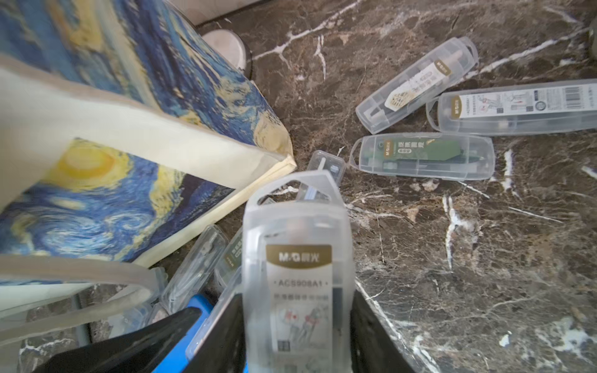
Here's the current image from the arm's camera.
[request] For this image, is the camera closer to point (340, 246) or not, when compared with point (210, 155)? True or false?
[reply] True
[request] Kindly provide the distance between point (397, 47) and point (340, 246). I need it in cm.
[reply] 29.6
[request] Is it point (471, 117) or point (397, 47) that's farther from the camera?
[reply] point (397, 47)
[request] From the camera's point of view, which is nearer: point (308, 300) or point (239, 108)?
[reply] point (308, 300)
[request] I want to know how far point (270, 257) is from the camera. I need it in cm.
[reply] 7.6
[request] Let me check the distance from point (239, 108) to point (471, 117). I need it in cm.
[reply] 23.7
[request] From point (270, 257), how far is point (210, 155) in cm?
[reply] 13.3
